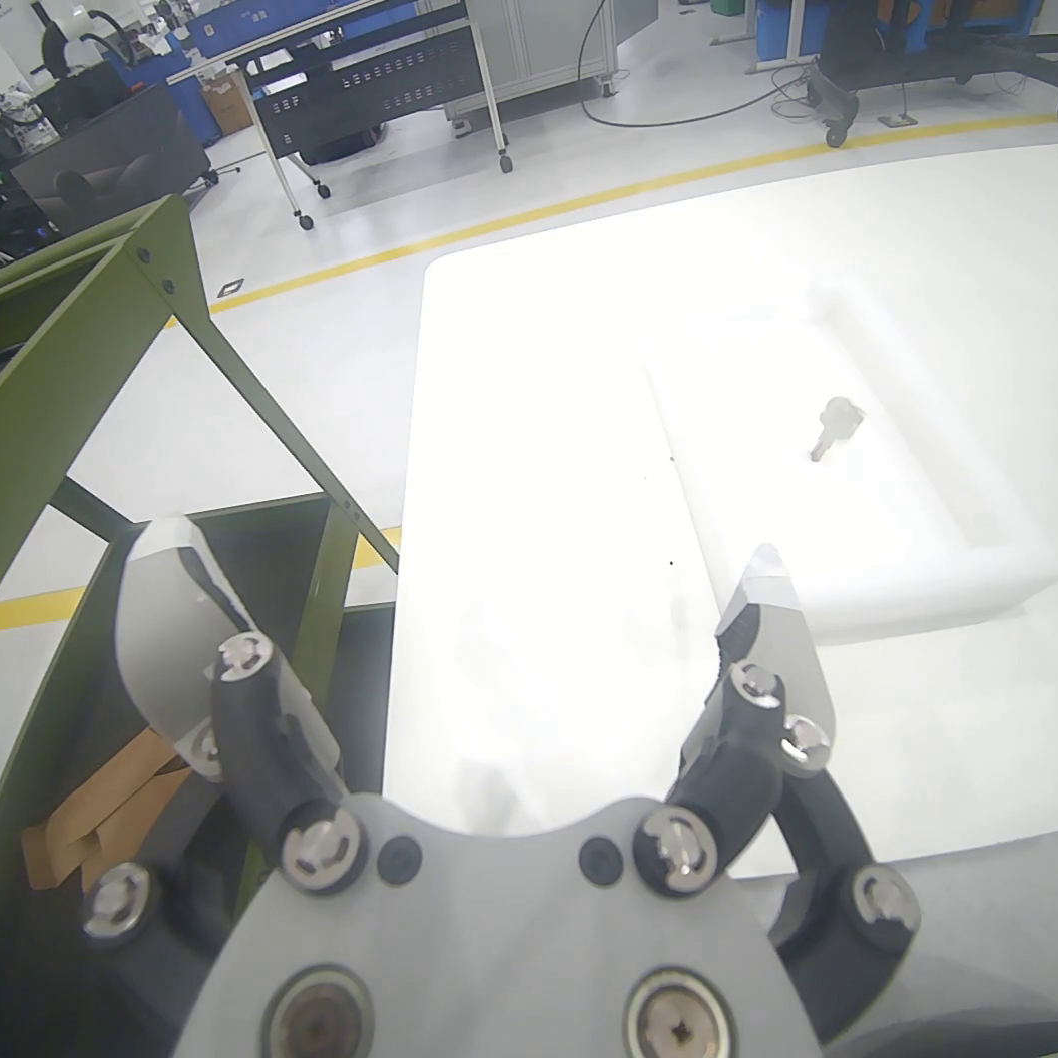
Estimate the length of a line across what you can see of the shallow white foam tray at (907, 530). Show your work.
Actual size: about 17.7 cm
Opposite edges: (690, 513), (969, 428)
Apparent size = sqrt((969 - 690)^2 + (513 - 428)^2) = 292 px
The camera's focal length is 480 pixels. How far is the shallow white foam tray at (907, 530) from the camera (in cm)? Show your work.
Distance from the camera = focal length * actual size / apparent size = 480 * 17.7 / 292 = 29.1 cm
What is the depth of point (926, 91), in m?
1.89
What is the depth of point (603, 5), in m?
2.36
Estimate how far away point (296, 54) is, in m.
2.06
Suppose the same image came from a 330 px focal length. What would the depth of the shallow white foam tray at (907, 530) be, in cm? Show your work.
Distance from the camera = focal length * actual size / apparent size = 330 * 17.7 / 292 = 20.0 cm
